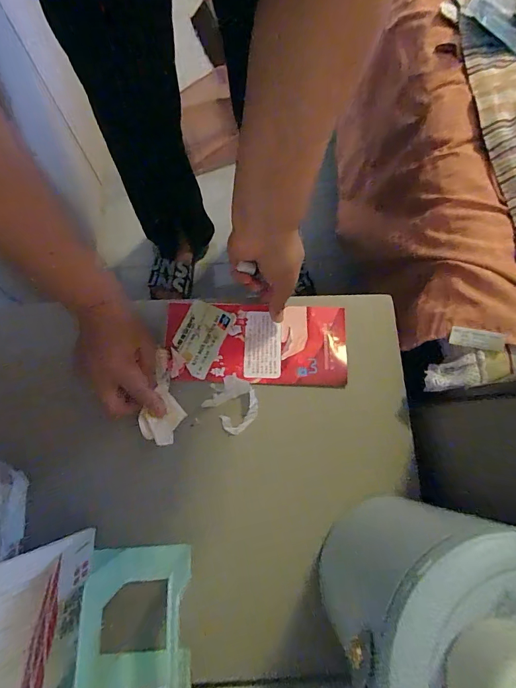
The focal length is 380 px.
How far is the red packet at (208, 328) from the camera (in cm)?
43.9
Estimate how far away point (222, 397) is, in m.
0.407
